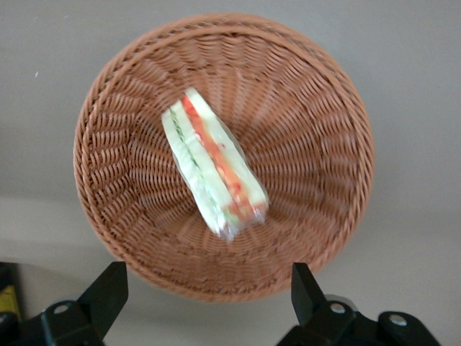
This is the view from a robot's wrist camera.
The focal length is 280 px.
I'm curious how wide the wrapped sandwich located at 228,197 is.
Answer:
about 5.2 centimetres
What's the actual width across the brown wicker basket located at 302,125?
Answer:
about 28.5 centimetres
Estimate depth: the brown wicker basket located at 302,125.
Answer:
about 29.9 centimetres
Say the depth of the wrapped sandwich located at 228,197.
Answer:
about 20.5 centimetres
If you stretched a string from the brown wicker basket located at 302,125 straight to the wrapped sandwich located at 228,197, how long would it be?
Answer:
about 14.0 centimetres
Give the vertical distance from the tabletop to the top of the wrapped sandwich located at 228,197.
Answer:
about 13.4 centimetres
